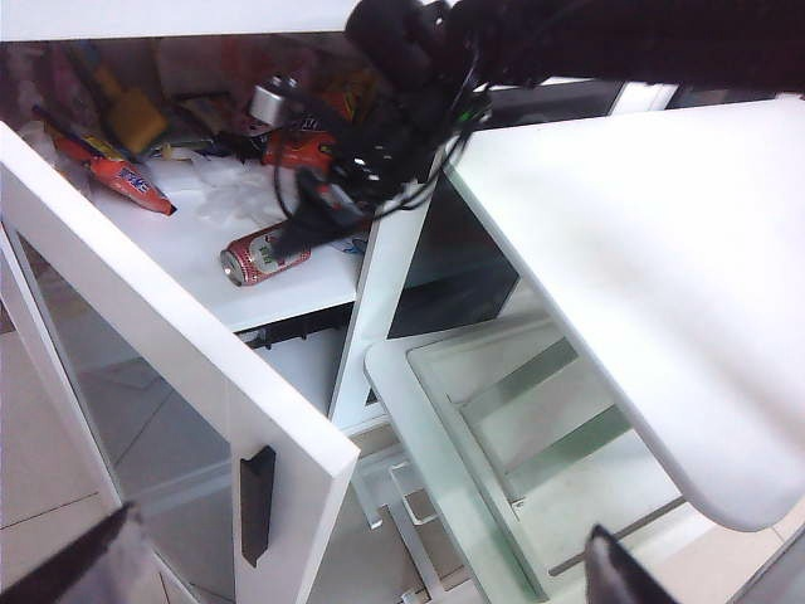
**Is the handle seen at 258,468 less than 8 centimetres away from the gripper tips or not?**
no

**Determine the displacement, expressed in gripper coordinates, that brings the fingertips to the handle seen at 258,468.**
6.3 centimetres left / 11.4 centimetres down / 12.8 centimetres forward

